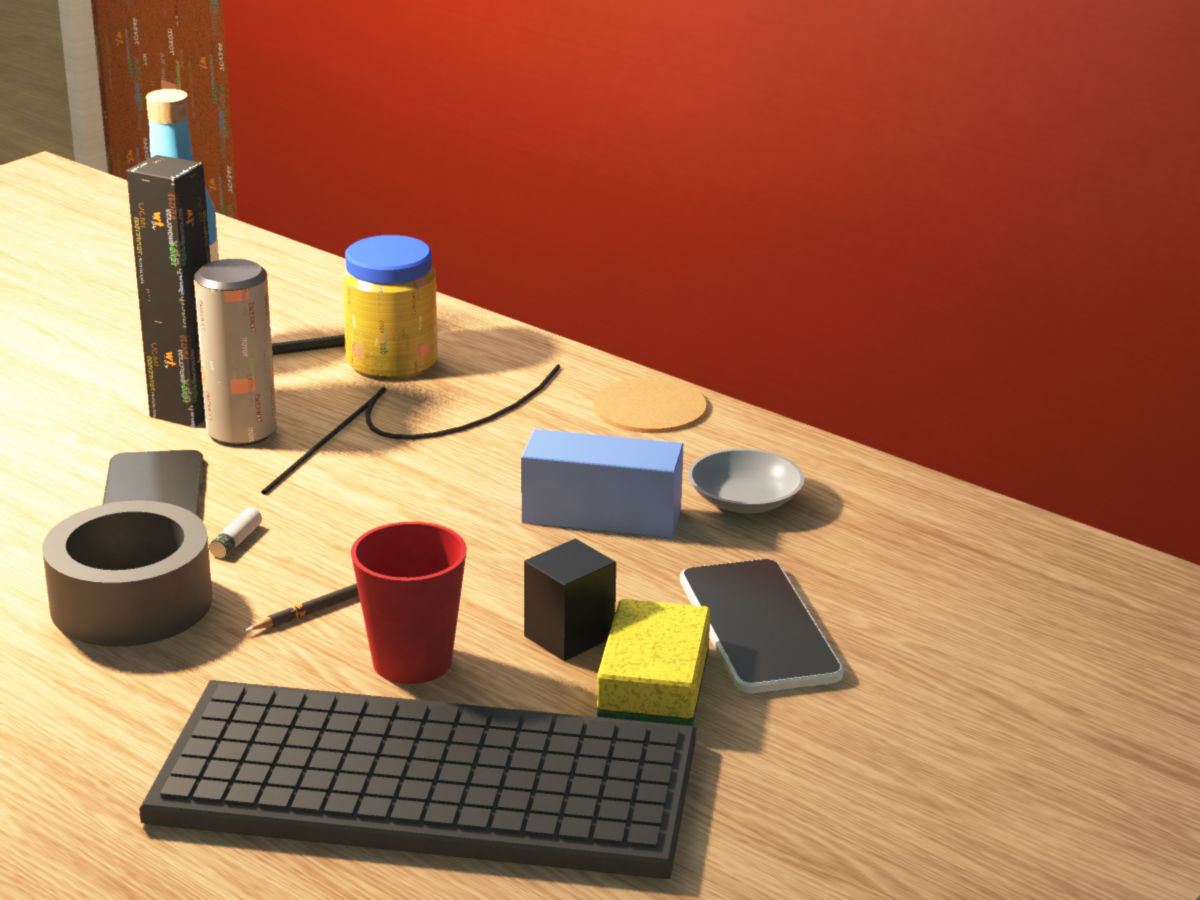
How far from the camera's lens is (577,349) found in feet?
5.83

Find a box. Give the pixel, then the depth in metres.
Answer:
[170,281], 1.590 metres

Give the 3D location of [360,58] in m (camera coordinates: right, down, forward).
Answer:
(-0.247, -0.403, 2.212)

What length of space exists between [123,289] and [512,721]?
2.493ft

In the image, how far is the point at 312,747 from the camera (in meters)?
1.25

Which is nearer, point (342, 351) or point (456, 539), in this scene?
point (456, 539)

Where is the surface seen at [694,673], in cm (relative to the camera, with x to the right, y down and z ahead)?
(5.7, 13.5, 130.0)

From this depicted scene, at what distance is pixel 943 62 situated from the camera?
5.812 feet

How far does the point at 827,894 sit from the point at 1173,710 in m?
0.29

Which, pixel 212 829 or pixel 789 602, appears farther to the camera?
pixel 789 602

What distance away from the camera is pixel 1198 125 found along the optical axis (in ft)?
5.41

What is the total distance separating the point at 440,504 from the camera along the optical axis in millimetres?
1544

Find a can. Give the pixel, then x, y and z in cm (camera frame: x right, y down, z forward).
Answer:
(236, 351), at (-26.7, -7.2, 157.8)

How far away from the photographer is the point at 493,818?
120.0 cm

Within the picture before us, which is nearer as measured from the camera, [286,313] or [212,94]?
[286,313]

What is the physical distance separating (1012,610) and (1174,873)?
0.903 ft

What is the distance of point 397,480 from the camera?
157.5cm

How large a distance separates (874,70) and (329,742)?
2.763 feet

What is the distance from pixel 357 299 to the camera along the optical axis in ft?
5.55
